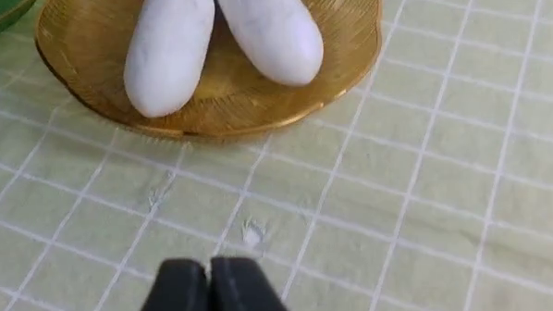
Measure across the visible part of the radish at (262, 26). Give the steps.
True size ≈ 5.4 cm
Edges: (237, 43), (301, 1)
Apparent size = √((301 - 237)² + (43 - 1)²) = 77 px
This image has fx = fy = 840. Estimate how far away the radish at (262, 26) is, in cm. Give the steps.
Depth = focal length · true size / apparent size = 840 · 5.4 / 77 = 58.9 cm
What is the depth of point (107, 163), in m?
0.556
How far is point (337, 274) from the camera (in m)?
0.490
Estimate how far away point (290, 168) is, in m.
0.547
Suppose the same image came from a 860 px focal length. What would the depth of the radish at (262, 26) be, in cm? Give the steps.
Depth = focal length · true size / apparent size = 860 · 5.4 / 77 = 60.3 cm
